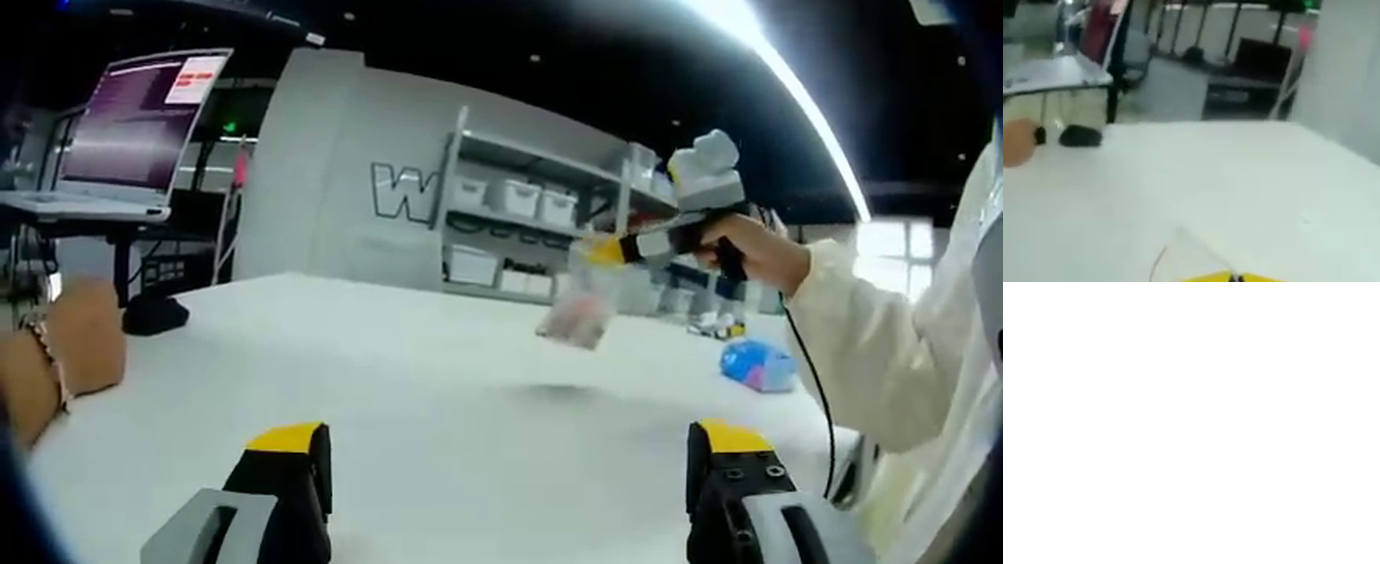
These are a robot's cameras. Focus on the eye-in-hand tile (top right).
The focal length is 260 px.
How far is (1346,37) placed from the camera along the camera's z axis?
2.225 m

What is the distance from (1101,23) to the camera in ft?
1.953

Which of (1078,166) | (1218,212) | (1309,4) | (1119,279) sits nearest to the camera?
(1119,279)

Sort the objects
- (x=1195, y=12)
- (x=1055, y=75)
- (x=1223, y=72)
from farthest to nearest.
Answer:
(x=1195, y=12), (x=1223, y=72), (x=1055, y=75)

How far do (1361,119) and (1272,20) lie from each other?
1.888 m

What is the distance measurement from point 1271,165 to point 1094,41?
55.9 cm

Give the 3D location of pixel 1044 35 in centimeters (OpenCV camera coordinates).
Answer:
(-251.6, -176.7, 357.8)

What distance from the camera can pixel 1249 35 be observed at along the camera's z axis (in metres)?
3.588

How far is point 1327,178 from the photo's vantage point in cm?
59.3

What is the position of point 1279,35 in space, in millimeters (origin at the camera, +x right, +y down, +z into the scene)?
(1165, -1475, 3200)

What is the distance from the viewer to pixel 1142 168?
1.637ft

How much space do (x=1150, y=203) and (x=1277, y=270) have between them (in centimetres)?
21.6

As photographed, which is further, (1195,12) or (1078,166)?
(1195,12)

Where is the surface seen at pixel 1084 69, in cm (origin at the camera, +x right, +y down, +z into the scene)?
(-28.5, -18.8, 62.6)

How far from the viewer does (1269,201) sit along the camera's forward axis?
460mm

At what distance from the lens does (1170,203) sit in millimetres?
411

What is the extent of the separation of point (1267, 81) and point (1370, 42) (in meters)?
1.207

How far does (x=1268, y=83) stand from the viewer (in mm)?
2597

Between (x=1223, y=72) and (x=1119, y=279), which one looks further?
(x=1223, y=72)

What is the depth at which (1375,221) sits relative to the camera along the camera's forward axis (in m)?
0.430

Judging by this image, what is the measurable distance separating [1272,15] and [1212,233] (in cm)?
364.5

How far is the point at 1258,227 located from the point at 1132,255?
0.661ft

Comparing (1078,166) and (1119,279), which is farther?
(1078,166)
